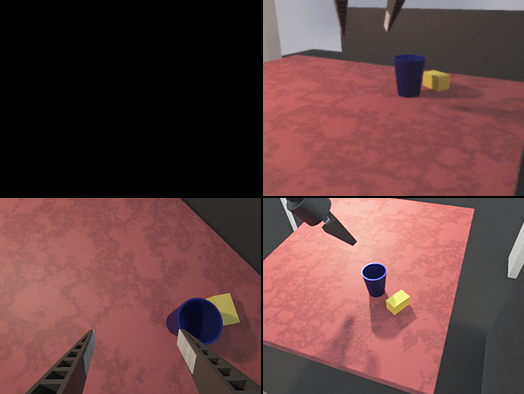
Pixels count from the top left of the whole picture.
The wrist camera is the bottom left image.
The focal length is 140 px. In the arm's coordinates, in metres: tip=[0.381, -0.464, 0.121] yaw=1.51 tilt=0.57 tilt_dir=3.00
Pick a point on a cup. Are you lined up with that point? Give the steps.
Cup: at (197, 320)
Going straight down, the gripper lands at: (127, 333)
Error right in the picture ≈ 0.126 m
Error up in the picture ≈ 0.023 m
Picture right, in the arm's axes = (cos(yaw), sin(yaw)) = (cos(1.51), sin(1.51)) = (0.061, 0.998)
Picture up, in the arm's axes = (-sin(yaw), cos(yaw)) = (-0.998, 0.061)
Move = error right × picture right + error up × picture up = 0.126 × (0.061, 0.998) + 0.023 × (-0.998, 0.061) = (-0.015, 0.127) m
New position = tip + move = (0.381, -0.464) + (-0.015, 0.127) = (0.366, -0.337) m
Length of the move = √((-0.015)² + 0.127²) = 0.128 m
Lined up (within 0.02 m)? 0.128 ≥ 0.02, so no
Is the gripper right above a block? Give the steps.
Block: at (225, 308)
Going straight down, the gripper lands at: (127, 333)
Error right in the picture ≈ 0.183 m
Error up in the picture ≈ 0.045 m
Picture right, in the arm's axes = (cos(yaw), sin(yaw)) = (cos(1.51), sin(1.51)) = (0.061, 0.998)
Picture up, in the arm's axes = (-sin(yaw), cos(yaw)) = (-0.998, 0.061)
Move = error right × picture right + error up × picture up = 0.183 × (0.061, 0.998) + 0.045 × (-0.998, 0.061) = (-0.034, 0.185) m
New position = tip + move = (0.381, -0.464) + (-0.034, 0.185) = (0.347, -0.279) m
Length of the move = √((-0.034)² + 0.185²) = 0.188 m
Lined up (within 0.02 m)? 0.188 ≥ 0.02, so no
